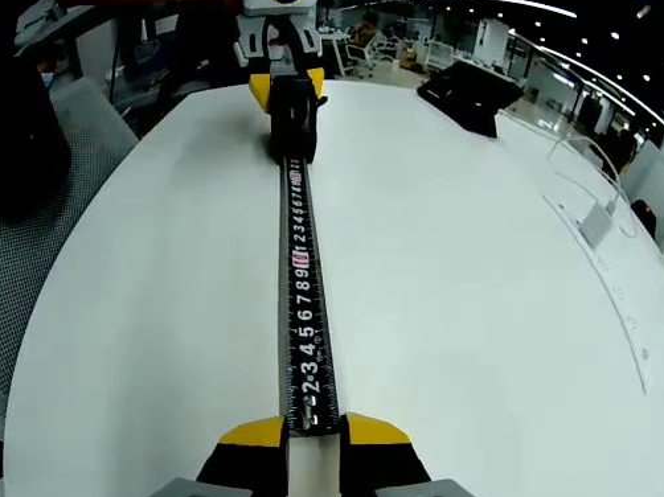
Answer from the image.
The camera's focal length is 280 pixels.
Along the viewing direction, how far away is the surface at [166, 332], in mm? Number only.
143
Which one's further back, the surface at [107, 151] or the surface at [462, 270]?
surface at [107, 151]
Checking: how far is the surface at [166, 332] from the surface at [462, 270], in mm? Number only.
210
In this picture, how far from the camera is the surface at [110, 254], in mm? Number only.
180
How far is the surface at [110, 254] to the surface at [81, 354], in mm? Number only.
91
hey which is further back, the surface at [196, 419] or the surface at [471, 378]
surface at [471, 378]
